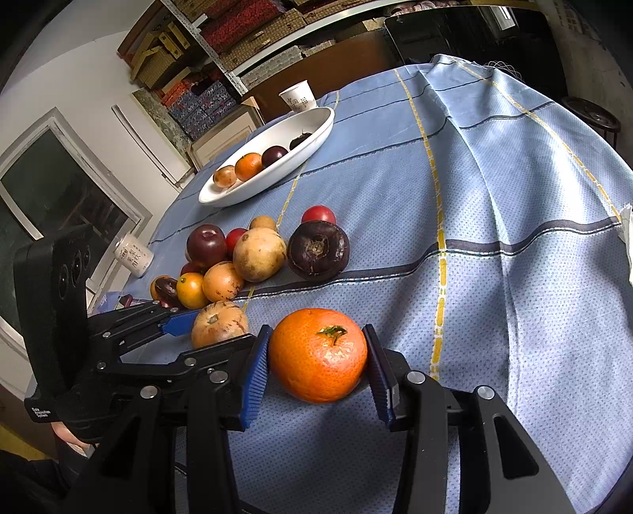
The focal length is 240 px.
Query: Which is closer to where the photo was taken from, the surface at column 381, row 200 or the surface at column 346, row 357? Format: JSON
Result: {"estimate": "surface at column 346, row 357"}
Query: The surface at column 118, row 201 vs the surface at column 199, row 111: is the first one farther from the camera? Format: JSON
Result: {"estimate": false}
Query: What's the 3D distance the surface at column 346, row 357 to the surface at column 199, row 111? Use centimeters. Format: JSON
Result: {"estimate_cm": 186.5}
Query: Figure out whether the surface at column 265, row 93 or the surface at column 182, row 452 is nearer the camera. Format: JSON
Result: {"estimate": "surface at column 182, row 452"}
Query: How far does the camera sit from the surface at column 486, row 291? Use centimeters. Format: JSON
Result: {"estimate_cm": 10.4}
